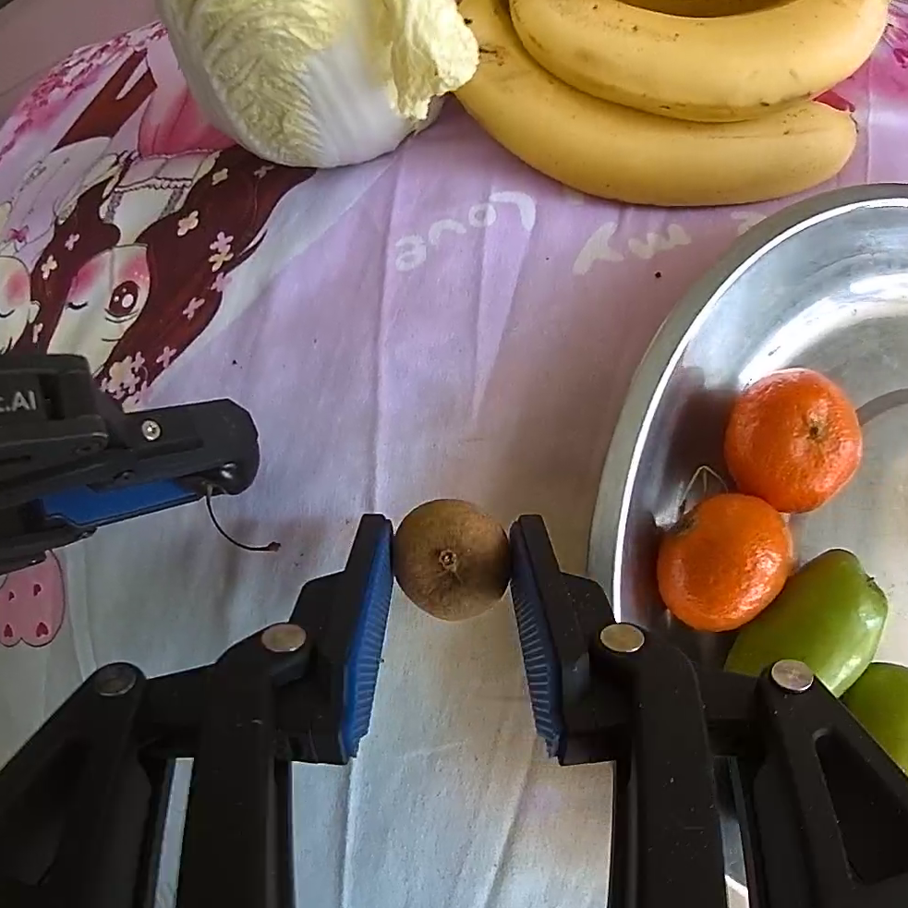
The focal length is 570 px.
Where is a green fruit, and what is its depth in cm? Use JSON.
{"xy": [827, 620], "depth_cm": 10.7}
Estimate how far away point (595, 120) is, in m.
0.18
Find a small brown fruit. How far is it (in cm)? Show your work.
Pixel: (452, 553)
Edge pixels: (419, 606), (482, 512)
Size in the image = √((482 - 419)² + (606 - 512)²) = 113 px
Real size ≈ 2.5 cm
Distance from the camera = focal length × real size / size in the image = 570 × 2.5 / 113 = 12.6 cm
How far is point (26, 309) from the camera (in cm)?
26.8
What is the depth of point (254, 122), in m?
0.20
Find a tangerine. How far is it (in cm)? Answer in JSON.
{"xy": [795, 445], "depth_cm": 12.4}
